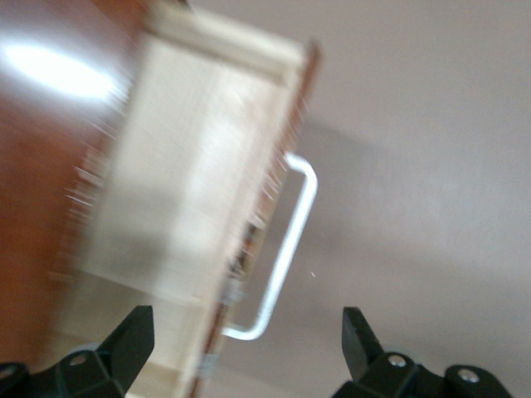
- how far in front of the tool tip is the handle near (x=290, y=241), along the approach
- Along the gripper's pointing direction, the handle near (x=290, y=241) lies ahead of the fingertips by 26.1 centimeters.
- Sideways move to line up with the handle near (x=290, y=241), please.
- With respect to the gripper tips, the lateral displacement of the handle near (x=290, y=241) is 4.0 centimeters to the right.
